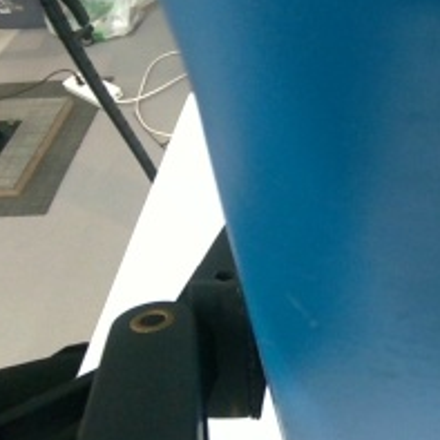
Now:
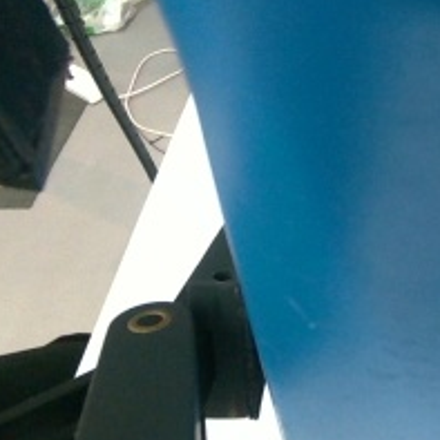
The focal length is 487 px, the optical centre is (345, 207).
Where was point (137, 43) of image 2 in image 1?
[146, 47]
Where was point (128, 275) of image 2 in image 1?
[129, 275]
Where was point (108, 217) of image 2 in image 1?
[121, 220]
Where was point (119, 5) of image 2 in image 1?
[127, 10]
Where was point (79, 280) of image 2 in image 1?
[94, 283]
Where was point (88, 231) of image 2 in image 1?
[102, 234]
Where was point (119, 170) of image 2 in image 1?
[130, 174]
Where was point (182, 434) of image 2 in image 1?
on the gripper
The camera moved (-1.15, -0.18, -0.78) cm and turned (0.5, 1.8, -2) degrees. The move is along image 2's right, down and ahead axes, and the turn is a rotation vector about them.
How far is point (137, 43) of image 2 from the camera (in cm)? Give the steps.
Same point in image 1: (146, 47)
Lens distortion: small
Corrected for the turn = (146, 47) rotated by (-0.5, -1.8, 2) degrees = (134, 42)
Disparity in x = 134 − 137 = -3 px, too small to triangulate
Estimated depth ≈ 246.5 cm
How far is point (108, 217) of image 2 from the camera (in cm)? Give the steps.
Same point in image 1: (121, 220)
Lens distortion: small
Corrected for the turn = (121, 220) rotated by (-0.5, -1.8, 2) degrees = (102, 216)
Disparity in x = 102 − 108 = -6 px, too small to triangulate
Estimated depth ≈ 128.2 cm
